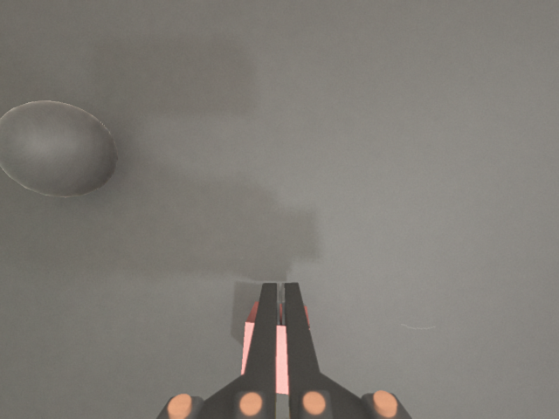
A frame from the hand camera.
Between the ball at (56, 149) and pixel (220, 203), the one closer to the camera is the ball at (56, 149).
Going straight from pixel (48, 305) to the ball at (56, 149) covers 92 mm.
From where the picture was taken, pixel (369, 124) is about 128 mm away.
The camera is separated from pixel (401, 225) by 125 mm.
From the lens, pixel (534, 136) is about 124 mm away.
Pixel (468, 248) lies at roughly 123 mm from the camera.
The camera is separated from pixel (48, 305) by 134 mm.
